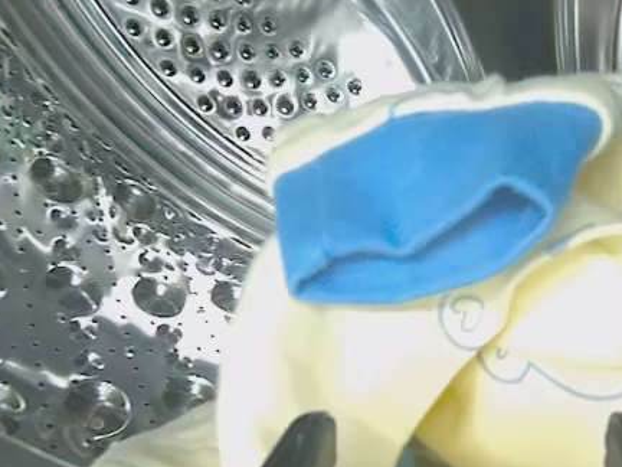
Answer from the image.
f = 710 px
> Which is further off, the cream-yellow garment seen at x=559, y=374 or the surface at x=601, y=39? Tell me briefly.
The more distant is the surface at x=601, y=39.
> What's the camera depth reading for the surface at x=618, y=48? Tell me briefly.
The depth is 345 mm.
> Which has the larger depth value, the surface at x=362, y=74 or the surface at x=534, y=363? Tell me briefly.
The surface at x=362, y=74 is the farther one.
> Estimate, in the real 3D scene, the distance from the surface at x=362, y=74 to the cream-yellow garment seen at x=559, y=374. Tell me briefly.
My estimate is 305 mm.
